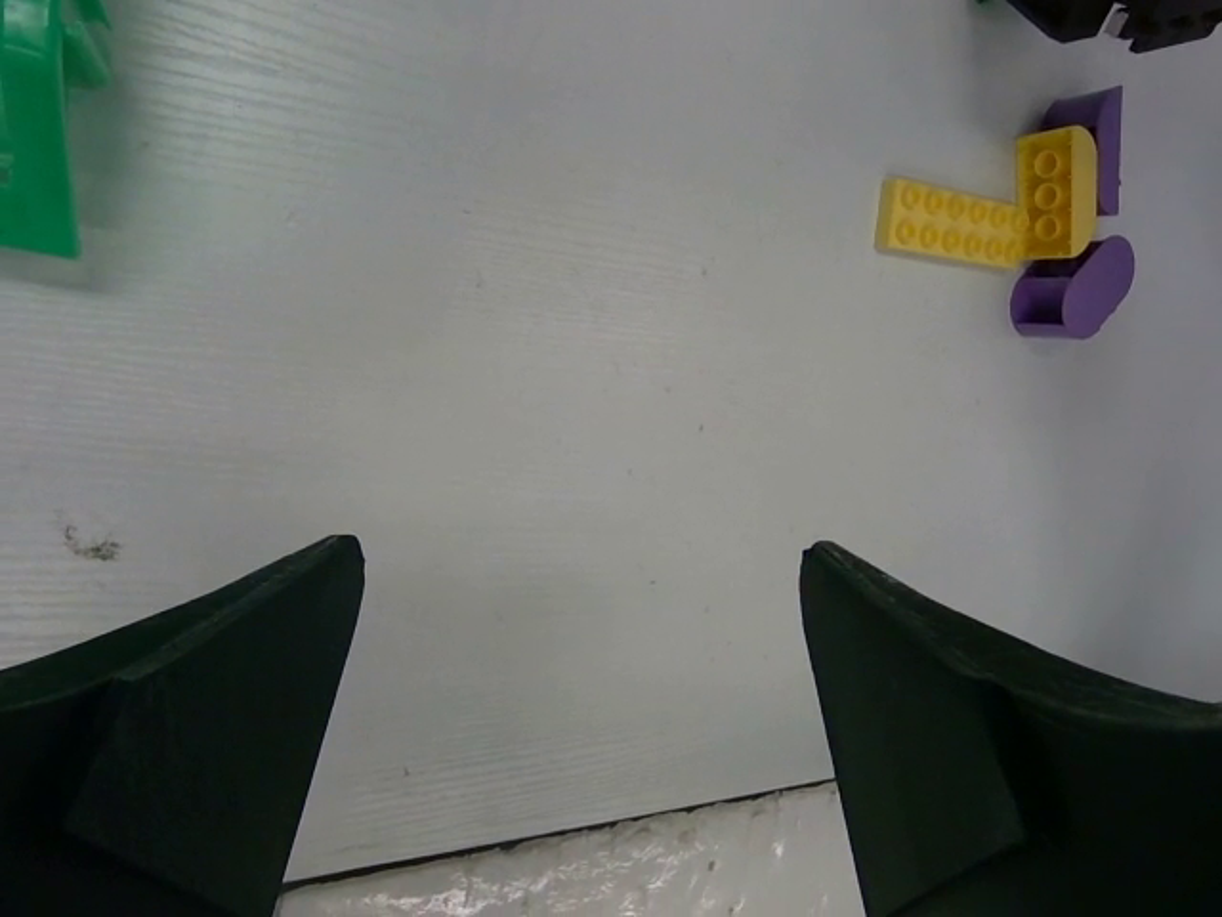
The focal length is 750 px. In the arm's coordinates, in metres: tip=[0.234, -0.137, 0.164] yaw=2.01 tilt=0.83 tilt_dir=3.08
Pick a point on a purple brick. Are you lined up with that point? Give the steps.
Purple brick: pixel (1066, 297)
Where the gripper would land, going straight down: (403, 452)
Offset right in the image ≈ 0.333 m
Offset up in the image ≈ 0.066 m
Image right, in the arm's axes = (cos(yaw), sin(yaw)) = (cos(2.01), sin(2.01)) = (-0.425, 0.905)
Image up, in the arm's axes = (-sin(yaw), cos(yaw)) = (-0.905, -0.425)
Move = offset right * image right + offset up * image up = 0.333 * (-0.425, 0.905) + 0.066 * (-0.905, -0.425) = (-0.201, 0.273) m
Target = tip + move = (0.234, -0.137) + (-0.201, 0.273) = (0.033, 0.136) m
Length of the move = sqrt((-0.201)^2 + 0.273^2) = 0.339 m
Lined up (within 0.02 m)? 0.339 >= 0.02, so no
